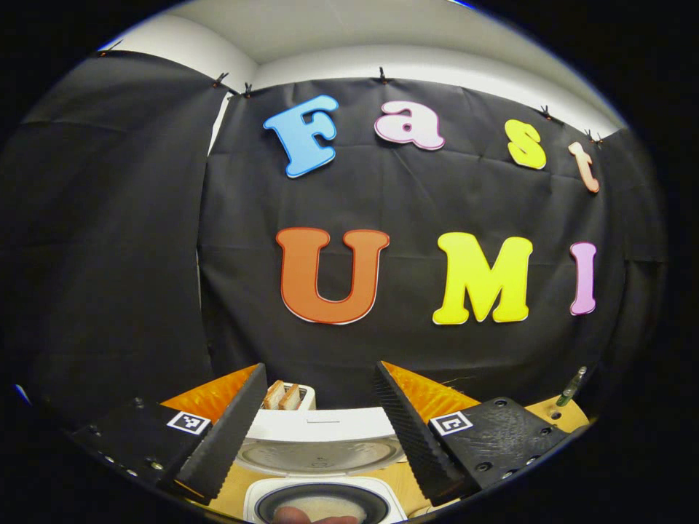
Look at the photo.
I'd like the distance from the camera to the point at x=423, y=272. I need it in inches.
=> 23.8
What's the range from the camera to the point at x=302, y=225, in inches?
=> 25.0
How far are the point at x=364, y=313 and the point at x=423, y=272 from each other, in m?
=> 0.201
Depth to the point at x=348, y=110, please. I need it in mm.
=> 620
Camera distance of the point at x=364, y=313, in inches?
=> 23.9
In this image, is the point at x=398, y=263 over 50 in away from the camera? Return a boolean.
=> False
